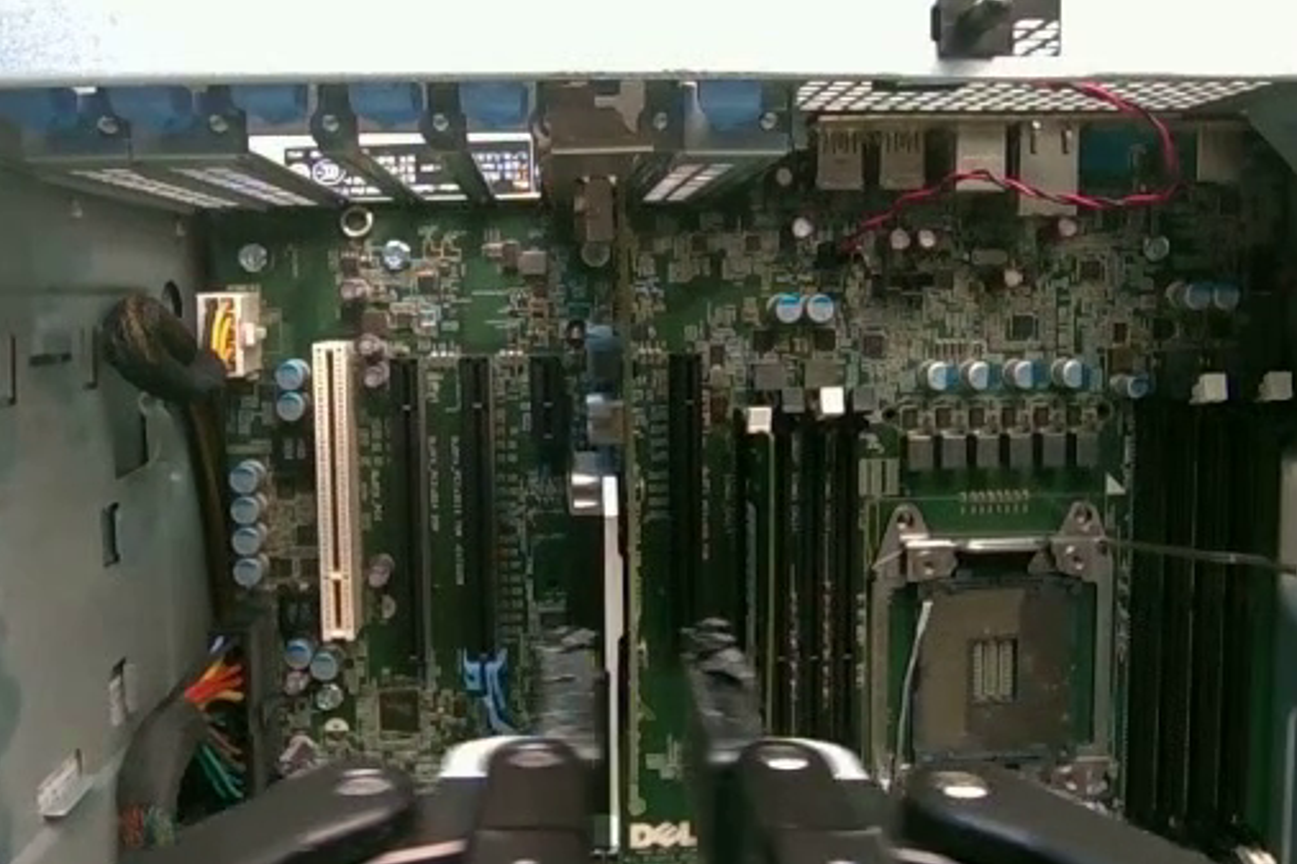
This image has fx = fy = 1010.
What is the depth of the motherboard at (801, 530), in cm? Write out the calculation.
Physical size ≈ 26.8 cm
Opposite edges: (278, 614), (1152, 475)
Size in pixels = √((1152 − 278)² + (614 − 475)²) = 885 px
Depth = focal length × physical size ÷ size in pixels = 1010 × 26.8 ÷ 885 = 30.6 cm
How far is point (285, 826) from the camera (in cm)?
9.1
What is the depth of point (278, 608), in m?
0.299
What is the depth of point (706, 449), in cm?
30.3
